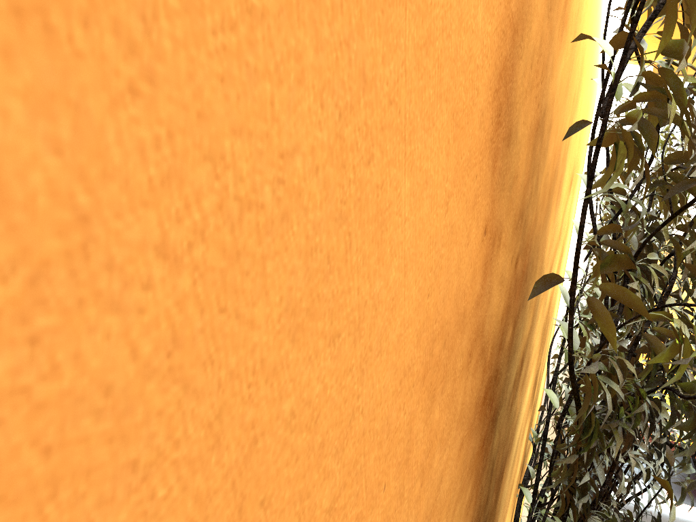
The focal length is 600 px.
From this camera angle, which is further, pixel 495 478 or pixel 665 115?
pixel 495 478

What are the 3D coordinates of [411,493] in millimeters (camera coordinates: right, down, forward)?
(65, 237, 615)

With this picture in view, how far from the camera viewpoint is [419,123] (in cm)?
43

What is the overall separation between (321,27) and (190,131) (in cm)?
10

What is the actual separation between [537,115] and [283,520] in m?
0.90

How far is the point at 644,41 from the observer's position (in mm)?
1100

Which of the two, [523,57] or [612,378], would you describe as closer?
[523,57]

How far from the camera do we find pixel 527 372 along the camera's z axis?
1869mm

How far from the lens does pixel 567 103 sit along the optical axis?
1.60m

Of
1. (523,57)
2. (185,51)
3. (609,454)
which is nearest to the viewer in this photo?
(185,51)

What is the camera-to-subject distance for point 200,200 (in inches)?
8.4

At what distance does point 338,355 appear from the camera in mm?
362

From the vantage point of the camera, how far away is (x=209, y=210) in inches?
8.6

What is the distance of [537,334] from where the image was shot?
79.5 inches

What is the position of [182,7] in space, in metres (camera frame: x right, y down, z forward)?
(-0.05, -0.08, 0.19)

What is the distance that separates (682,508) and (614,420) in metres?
2.92

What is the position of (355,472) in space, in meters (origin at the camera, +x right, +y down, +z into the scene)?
(0.01, 0.15, 0.43)

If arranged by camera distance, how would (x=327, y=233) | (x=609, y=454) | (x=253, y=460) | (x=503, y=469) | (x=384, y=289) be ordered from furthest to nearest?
(x=503, y=469) → (x=609, y=454) → (x=384, y=289) → (x=327, y=233) → (x=253, y=460)

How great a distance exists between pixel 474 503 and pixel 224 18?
43.5 inches

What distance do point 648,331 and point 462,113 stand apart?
982 millimetres

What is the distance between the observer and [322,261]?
0.32 metres

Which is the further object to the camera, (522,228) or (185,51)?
(522,228)

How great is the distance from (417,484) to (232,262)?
18.7 inches
